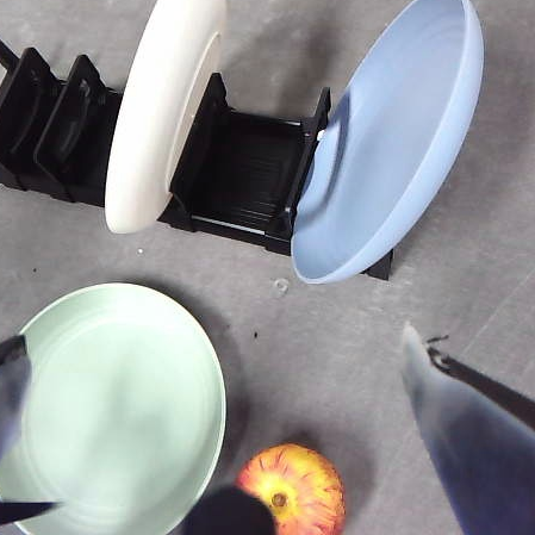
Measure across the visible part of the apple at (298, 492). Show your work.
Real span ≈ 4.6 cm
Endpoints: (272, 515), (331, 466)
Span in pixels = sqrt((331 - 272)^2 + (515 - 466)^2) = 77 px
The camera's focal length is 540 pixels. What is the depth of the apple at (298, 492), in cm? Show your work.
Distance from the camera = focal length * real span / span in pixels = 540 * 4.6 / 77 = 32.3 cm
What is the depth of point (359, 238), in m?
0.343
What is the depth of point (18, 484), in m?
0.413
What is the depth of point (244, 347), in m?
0.420
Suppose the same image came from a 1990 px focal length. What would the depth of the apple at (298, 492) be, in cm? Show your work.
Distance from the camera = focal length * real span / span in pixels = 1990 * 4.6 / 77 = 118.9 cm
